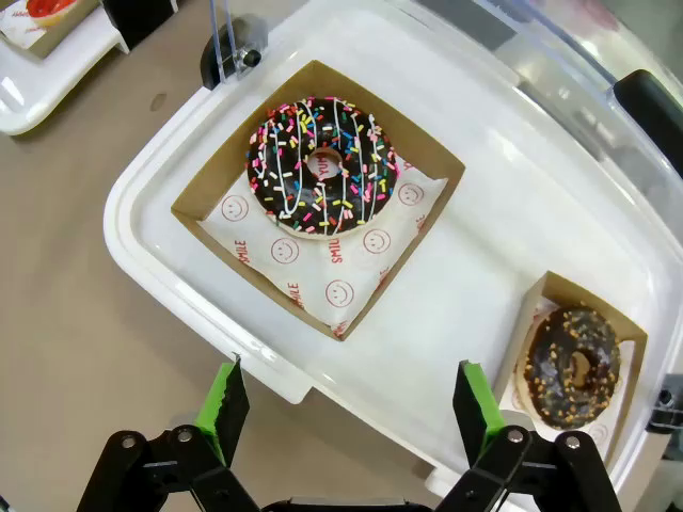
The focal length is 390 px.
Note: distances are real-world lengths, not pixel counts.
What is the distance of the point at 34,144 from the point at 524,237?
407 millimetres

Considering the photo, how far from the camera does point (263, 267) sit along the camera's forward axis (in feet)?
0.799

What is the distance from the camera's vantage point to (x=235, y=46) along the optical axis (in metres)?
0.203

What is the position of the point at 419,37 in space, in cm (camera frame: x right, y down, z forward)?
(6.8, -19.7, 29.1)

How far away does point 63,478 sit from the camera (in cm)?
20.3

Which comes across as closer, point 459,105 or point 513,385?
point 513,385

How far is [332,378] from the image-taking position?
23.7cm

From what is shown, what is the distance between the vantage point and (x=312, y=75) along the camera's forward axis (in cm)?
24.3

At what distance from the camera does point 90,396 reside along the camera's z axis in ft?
0.716

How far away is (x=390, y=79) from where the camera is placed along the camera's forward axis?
0.921 feet

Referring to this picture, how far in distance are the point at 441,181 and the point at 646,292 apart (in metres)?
0.236

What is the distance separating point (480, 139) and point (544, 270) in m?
0.115

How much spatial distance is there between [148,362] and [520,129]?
33.7 centimetres

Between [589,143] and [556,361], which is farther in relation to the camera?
[589,143]

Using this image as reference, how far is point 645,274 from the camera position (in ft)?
0.949

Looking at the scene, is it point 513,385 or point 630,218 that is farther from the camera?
point 630,218

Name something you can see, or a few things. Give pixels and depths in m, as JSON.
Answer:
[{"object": "chocolate nut donut", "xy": [577, 365], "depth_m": 0.239}]

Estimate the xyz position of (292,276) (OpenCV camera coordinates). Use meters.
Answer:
(-0.031, 0.008, 0.246)
